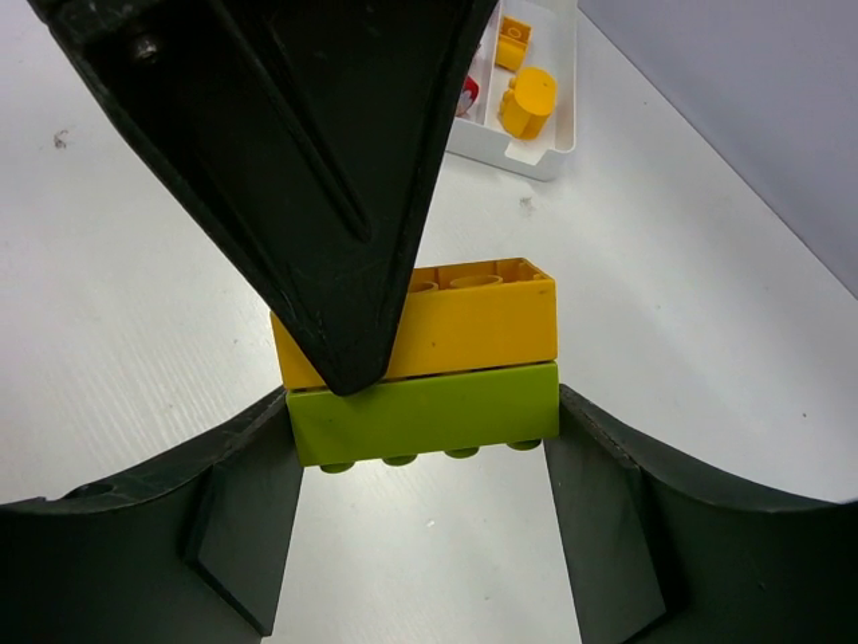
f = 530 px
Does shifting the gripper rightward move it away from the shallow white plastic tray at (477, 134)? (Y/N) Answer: N.
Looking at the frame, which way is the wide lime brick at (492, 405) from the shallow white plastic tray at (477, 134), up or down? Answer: down
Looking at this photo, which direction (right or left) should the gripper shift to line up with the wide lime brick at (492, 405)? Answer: right
